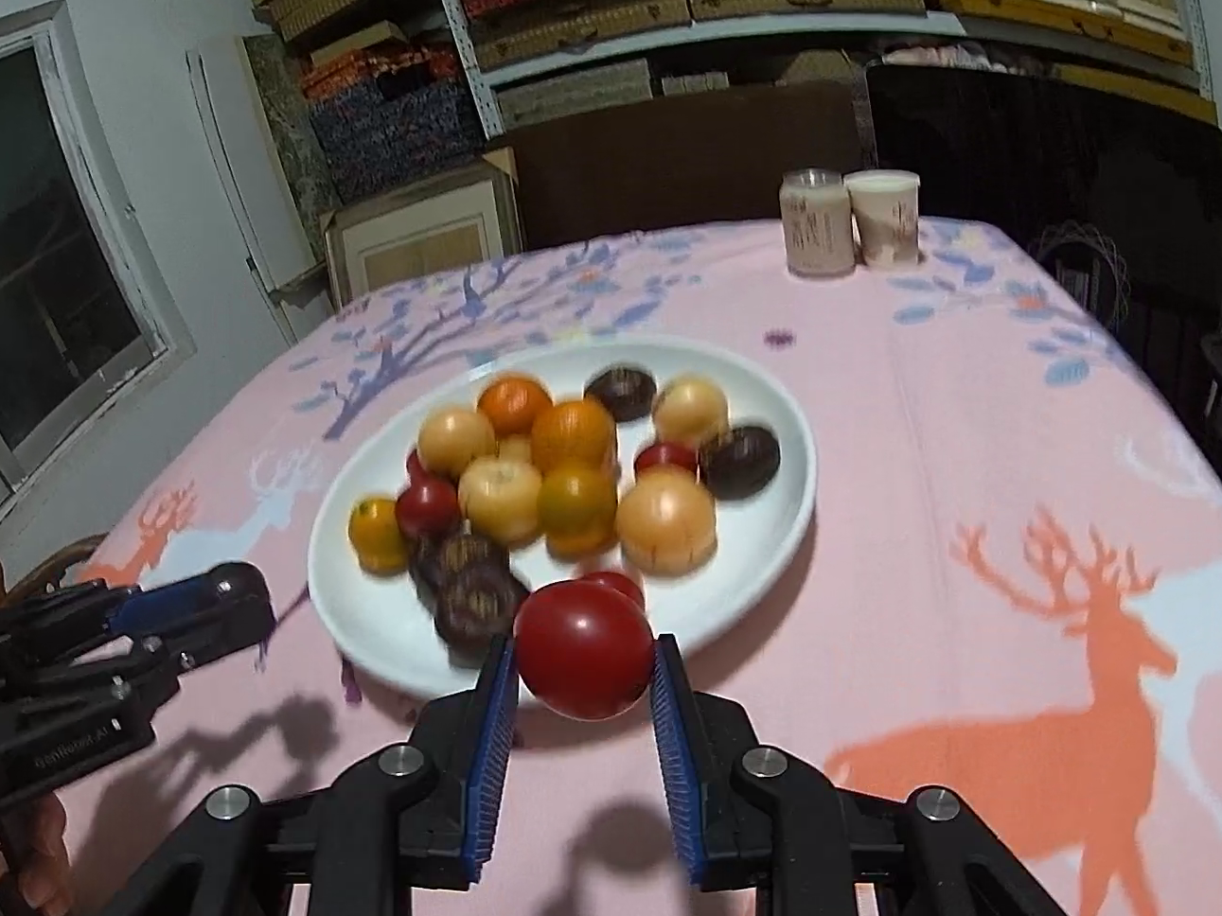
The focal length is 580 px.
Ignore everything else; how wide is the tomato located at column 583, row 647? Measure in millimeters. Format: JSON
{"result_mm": 29}
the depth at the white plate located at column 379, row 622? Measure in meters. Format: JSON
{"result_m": 0.258}
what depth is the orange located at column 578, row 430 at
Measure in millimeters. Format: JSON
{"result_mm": 279}
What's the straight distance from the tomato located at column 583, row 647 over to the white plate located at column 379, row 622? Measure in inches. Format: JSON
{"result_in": 7.0}
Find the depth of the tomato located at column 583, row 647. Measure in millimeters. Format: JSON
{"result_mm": 111}
